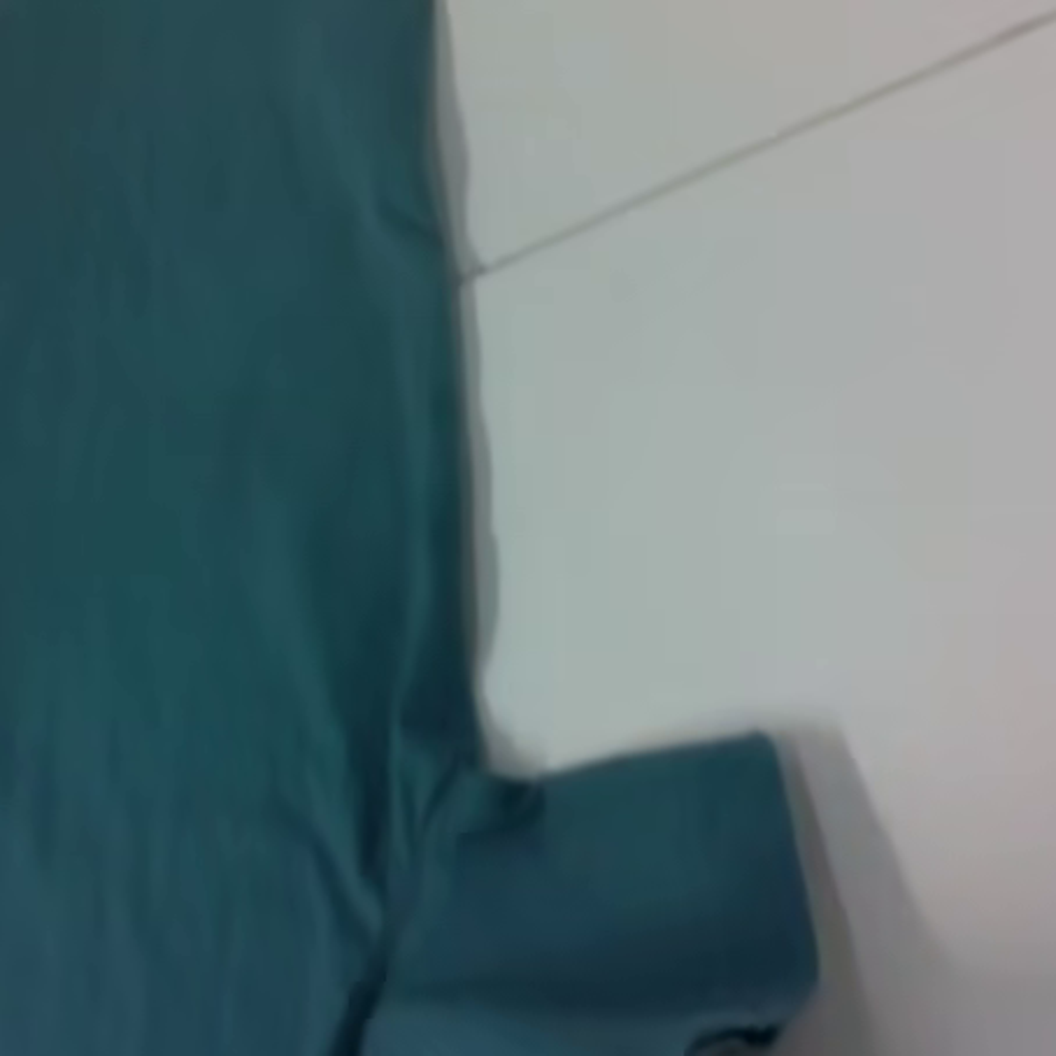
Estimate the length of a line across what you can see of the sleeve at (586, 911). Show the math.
True span ~ 9.2 cm
Opposite edges: (399, 932), (804, 887)
Span in the image = sqrt((804 - 399)**2 + (932 - 887)**2) = 407 px
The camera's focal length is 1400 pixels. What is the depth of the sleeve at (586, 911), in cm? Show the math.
Distance = focal length * true span / span in the image = 1400 * 9.2 / 407 = 31.6 cm
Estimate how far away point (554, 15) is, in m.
0.42
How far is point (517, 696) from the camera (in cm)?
33.3
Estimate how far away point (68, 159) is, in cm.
55.5
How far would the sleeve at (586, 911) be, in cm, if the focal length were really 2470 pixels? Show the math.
Distance = focal length * true span / span in the image = 2470 * 9.2 / 407 = 55.8 cm
